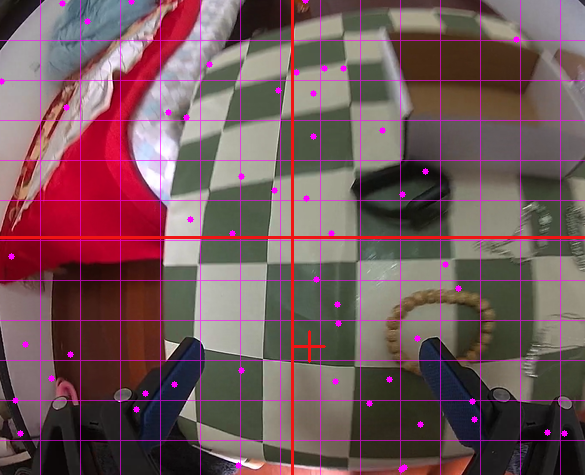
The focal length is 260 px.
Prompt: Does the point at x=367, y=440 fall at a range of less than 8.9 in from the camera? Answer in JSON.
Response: {"estimate": true}

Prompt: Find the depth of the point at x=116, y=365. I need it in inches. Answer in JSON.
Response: {"estimate_in": 32.2}

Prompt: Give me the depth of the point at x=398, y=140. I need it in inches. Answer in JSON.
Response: {"estimate_in": 8.2}

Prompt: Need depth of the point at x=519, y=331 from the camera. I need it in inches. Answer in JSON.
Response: {"estimate_in": 5.2}

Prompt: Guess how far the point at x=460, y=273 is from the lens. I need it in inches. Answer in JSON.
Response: {"estimate_in": 6.4}

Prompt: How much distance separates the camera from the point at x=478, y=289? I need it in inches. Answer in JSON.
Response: {"estimate_in": 6.1}

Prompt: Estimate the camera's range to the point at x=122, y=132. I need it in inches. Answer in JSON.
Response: {"estimate_in": 12.2}

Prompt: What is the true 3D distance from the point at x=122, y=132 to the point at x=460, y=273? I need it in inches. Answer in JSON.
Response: {"estimate_in": 17.7}

